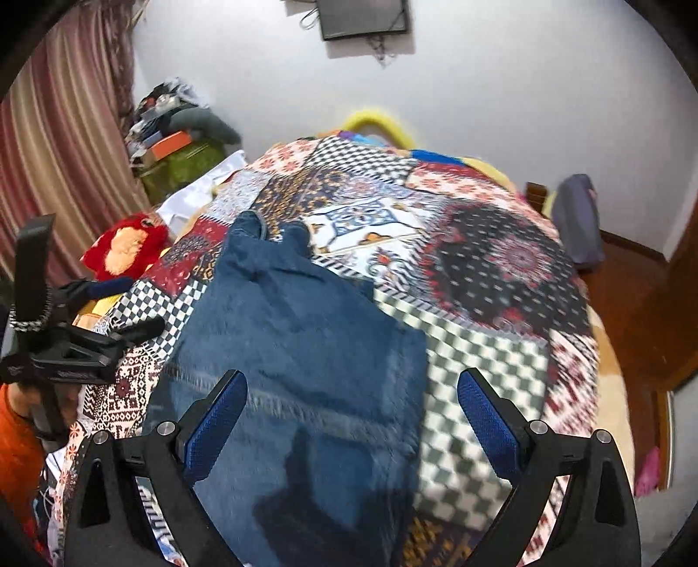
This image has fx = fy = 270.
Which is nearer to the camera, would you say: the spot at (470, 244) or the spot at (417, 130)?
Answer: the spot at (470, 244)
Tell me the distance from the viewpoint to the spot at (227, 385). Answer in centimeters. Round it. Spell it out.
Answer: nine centimetres
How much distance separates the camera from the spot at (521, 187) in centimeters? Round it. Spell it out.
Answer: one hundred thirteen centimetres
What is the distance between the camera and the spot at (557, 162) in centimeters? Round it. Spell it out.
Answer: ninety-three centimetres
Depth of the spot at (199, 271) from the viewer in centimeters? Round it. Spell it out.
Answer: forty-one centimetres
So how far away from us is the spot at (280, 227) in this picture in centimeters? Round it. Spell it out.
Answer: forty-two centimetres
